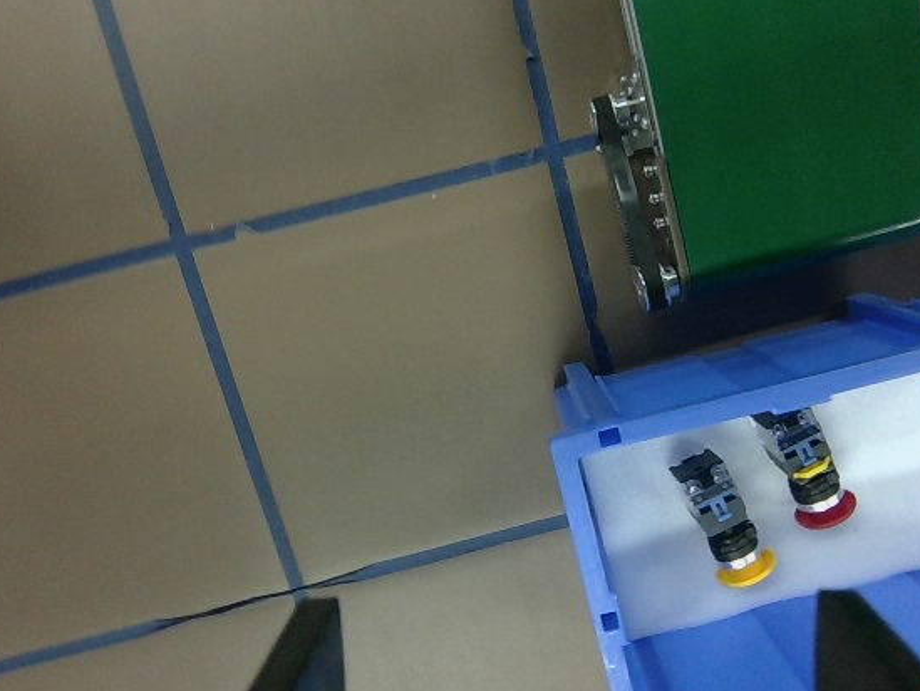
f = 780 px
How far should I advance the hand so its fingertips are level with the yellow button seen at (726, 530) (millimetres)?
The yellow button seen at (726, 530): 304 mm.
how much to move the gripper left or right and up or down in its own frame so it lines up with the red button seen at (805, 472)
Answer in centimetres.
Aligning the claw with the red button seen at (805, 472) in the tool frame takes 15.9 cm to the right and 6.0 cm down.
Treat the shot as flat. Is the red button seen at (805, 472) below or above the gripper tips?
The red button seen at (805, 472) appears above the gripper tips in the shot.
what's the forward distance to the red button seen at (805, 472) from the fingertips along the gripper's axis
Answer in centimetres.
30.0 cm or so.
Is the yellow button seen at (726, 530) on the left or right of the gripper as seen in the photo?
Hmm, right.
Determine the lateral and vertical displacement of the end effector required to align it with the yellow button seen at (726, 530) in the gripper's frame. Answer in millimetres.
Go 114 mm to the right and 98 mm down.
